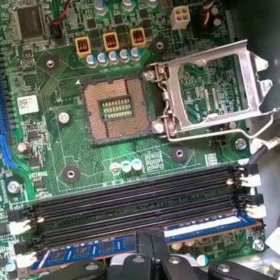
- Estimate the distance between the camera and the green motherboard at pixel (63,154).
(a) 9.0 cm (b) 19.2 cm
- b
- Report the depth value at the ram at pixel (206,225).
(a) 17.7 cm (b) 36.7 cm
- a
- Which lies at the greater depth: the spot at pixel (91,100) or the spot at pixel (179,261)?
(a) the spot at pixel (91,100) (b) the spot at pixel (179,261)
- a
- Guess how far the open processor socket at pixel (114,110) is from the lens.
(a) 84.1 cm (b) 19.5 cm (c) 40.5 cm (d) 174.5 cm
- b
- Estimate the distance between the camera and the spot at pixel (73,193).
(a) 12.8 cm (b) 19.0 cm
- b
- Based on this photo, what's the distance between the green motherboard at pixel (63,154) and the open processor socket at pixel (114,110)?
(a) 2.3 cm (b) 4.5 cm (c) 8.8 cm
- b
